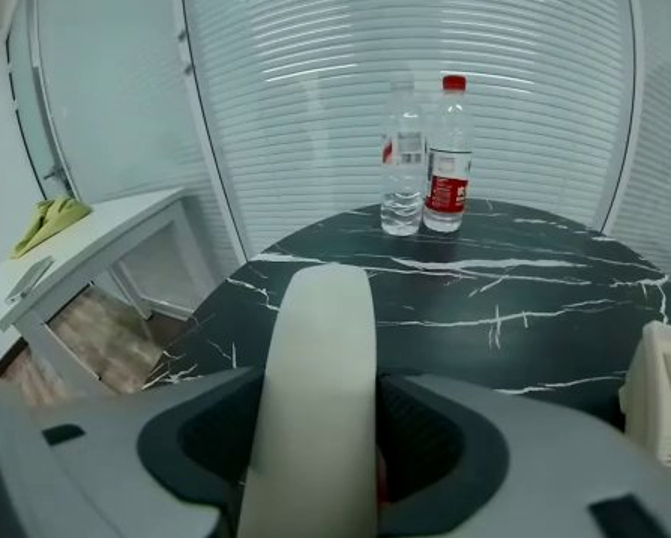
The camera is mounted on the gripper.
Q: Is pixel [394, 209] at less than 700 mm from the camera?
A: Yes.
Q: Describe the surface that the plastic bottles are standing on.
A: A dark, rounded tabletop with a marble look
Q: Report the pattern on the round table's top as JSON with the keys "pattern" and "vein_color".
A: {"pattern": "marble veining", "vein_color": "white"}
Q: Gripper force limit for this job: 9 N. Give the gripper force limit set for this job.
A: 9 N
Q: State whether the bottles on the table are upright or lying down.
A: Upright
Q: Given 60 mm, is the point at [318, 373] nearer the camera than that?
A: No.
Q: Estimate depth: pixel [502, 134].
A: Around 382 mm.
